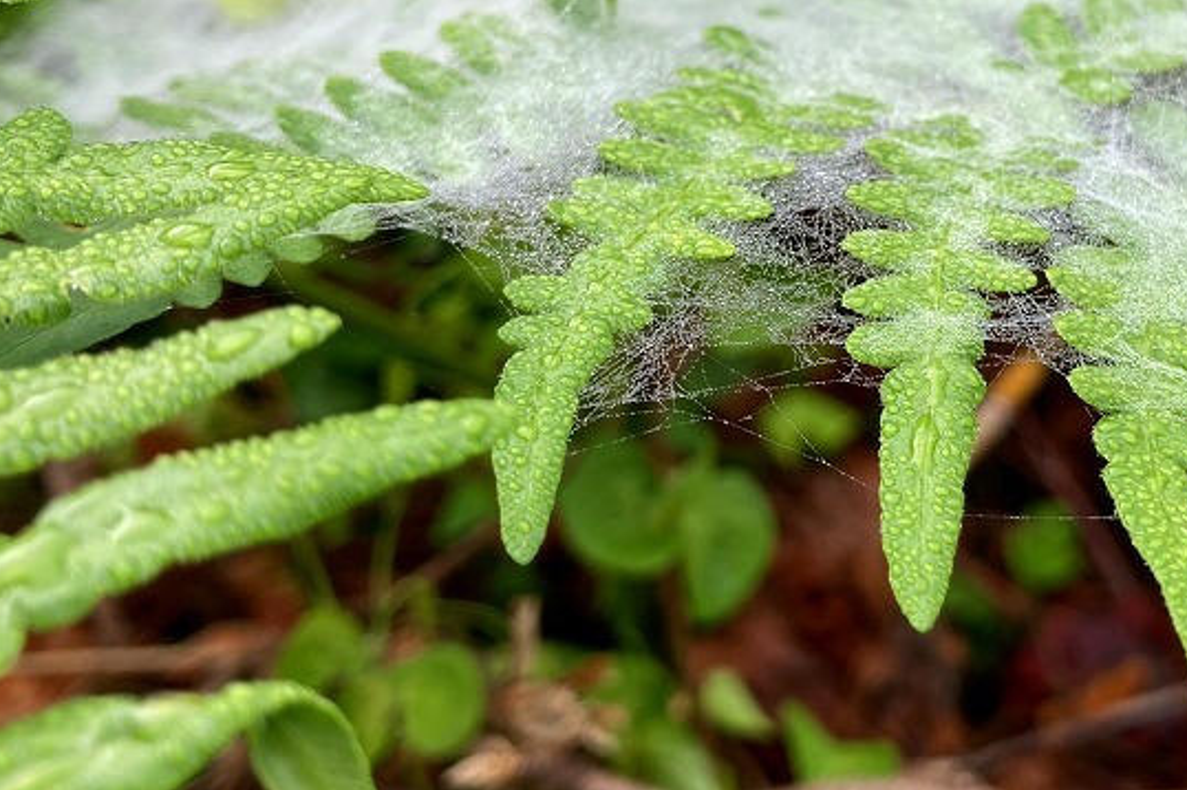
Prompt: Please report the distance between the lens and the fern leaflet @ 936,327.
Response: About 15.9 centimeters

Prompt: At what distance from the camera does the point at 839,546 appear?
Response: About 30.0 centimeters

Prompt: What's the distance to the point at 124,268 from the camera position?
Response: About 13.9 centimeters

